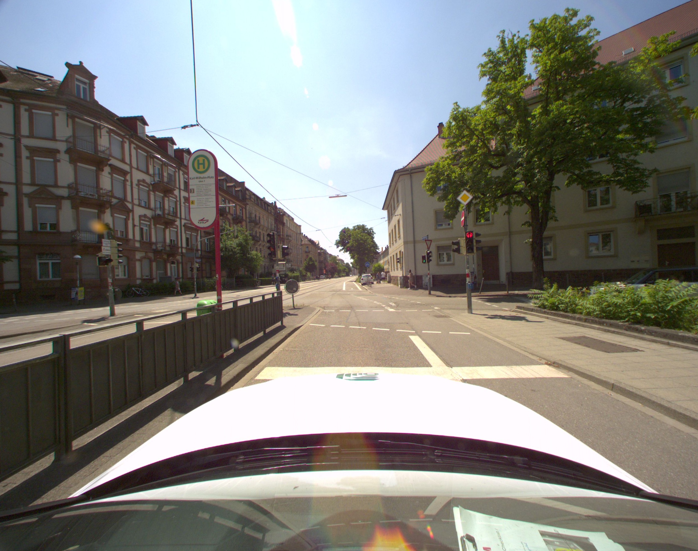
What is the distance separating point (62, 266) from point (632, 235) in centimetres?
4022

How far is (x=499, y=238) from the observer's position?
20103mm

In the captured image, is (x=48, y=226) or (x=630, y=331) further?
(x=48, y=226)

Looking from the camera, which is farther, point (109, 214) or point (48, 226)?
point (109, 214)

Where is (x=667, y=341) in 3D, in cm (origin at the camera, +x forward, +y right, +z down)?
(477, 572, 121)

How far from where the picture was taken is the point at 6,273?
1940 centimetres

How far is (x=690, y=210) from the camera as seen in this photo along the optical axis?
45.1ft

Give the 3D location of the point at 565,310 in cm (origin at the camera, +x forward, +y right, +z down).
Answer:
(778, 632, 107)

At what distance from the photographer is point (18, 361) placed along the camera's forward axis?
5.22 metres

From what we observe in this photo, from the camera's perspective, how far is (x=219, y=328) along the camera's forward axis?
4445mm

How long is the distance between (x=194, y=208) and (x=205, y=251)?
37541 millimetres

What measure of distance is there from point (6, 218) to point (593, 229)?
41506 mm

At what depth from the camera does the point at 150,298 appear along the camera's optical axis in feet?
77.3

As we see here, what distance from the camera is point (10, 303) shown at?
1932 cm

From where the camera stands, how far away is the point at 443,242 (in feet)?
72.2

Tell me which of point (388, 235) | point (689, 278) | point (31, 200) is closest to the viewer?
point (689, 278)

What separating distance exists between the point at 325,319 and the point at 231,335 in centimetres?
461

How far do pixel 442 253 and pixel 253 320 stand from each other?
19426 millimetres

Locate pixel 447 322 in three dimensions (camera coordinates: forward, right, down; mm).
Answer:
(8208, 2954, 1505)

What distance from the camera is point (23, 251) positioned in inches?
779

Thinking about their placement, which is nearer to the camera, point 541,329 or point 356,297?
point 541,329

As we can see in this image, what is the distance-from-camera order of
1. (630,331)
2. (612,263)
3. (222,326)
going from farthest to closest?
(612,263), (630,331), (222,326)

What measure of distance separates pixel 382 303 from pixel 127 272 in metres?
25.7
